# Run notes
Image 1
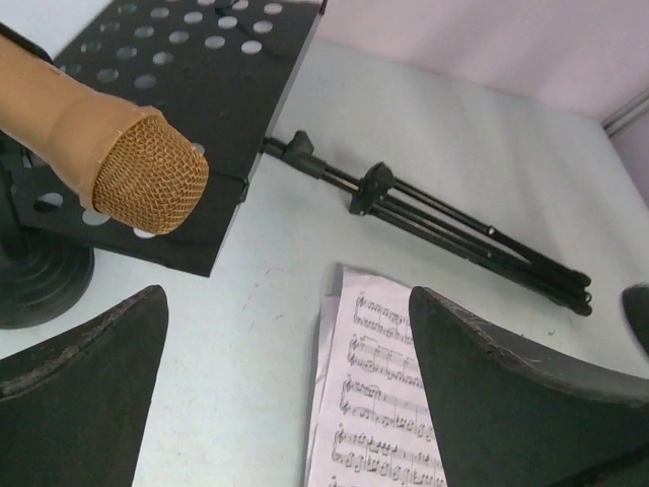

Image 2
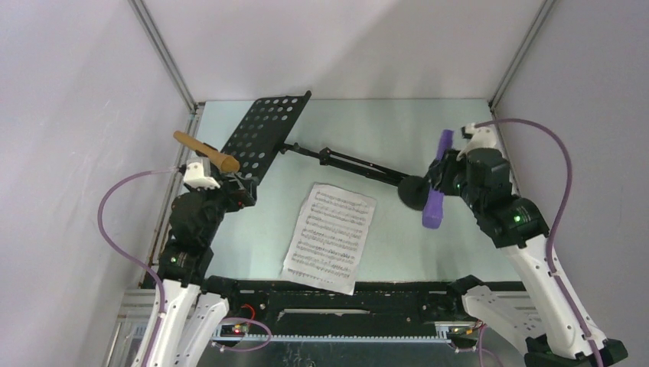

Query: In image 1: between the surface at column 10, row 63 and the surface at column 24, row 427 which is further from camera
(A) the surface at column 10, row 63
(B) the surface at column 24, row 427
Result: (A) the surface at column 10, row 63
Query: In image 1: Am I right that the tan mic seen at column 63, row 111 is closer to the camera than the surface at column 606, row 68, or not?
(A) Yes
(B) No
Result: (A) Yes
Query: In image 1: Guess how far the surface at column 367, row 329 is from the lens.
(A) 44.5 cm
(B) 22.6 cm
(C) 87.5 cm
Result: (A) 44.5 cm
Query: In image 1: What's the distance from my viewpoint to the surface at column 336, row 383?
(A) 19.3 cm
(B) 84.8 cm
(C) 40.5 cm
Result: (C) 40.5 cm
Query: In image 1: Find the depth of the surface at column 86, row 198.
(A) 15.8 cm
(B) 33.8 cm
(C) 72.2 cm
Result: (A) 15.8 cm
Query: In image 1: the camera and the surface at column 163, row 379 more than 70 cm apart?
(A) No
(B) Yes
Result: (A) No
